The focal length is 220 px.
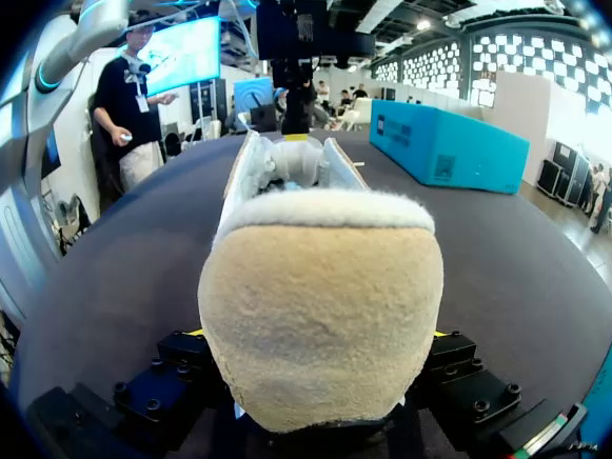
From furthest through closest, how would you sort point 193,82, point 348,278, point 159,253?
point 193,82
point 159,253
point 348,278

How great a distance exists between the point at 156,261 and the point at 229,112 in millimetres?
4998

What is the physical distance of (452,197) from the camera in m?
0.312

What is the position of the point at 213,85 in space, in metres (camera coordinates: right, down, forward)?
(-2.053, -3.148, 3.796)

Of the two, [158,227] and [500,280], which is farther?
[158,227]

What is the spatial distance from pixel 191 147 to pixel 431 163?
0.805 m

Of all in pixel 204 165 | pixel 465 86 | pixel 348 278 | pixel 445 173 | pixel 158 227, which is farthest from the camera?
pixel 465 86

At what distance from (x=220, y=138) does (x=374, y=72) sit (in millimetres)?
6908

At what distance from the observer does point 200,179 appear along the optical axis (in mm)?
405

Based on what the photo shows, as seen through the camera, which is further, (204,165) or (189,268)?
(204,165)

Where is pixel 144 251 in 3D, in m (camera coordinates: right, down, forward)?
(-0.197, 0.023, 0.218)

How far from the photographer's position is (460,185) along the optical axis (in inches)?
13.53

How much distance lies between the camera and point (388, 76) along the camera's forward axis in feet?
17.575

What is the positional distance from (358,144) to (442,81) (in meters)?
6.563

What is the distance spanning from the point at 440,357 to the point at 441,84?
23.311ft

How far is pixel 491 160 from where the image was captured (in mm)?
309

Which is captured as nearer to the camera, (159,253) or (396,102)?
(159,253)

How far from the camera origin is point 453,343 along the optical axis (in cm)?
6.2

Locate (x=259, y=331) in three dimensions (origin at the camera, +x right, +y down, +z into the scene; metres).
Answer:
(-0.011, 0.024, 0.047)

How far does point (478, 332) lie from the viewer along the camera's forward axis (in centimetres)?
11.9

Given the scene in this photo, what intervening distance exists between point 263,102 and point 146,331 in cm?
304.6

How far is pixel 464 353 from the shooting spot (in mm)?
57

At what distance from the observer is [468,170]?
324mm
